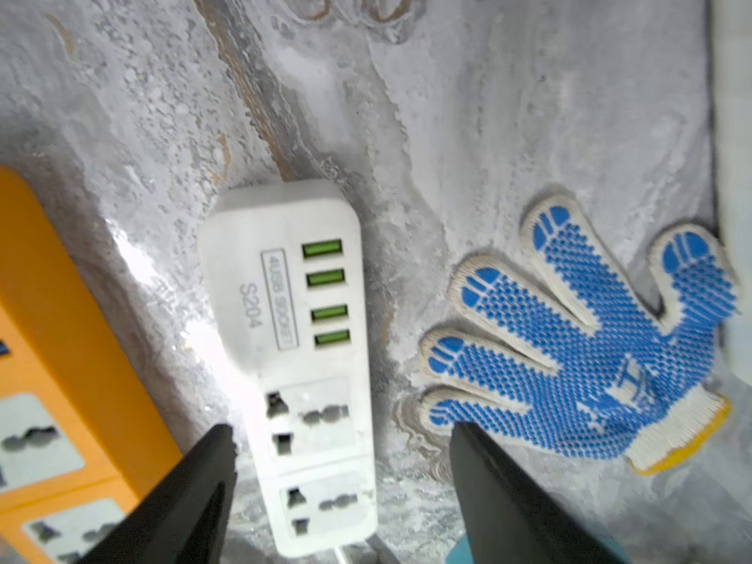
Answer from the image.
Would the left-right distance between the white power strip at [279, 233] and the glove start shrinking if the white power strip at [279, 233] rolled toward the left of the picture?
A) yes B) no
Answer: B
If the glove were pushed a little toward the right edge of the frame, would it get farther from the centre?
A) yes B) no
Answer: A
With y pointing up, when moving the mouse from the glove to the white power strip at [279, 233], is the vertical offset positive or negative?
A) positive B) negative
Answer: A
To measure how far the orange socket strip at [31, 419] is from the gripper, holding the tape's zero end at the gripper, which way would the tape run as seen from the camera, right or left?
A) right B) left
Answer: B
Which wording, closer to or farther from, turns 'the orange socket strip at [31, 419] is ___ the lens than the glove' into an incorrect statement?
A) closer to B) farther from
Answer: B
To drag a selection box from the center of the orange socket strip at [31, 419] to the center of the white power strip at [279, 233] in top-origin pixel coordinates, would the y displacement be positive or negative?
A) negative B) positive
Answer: A
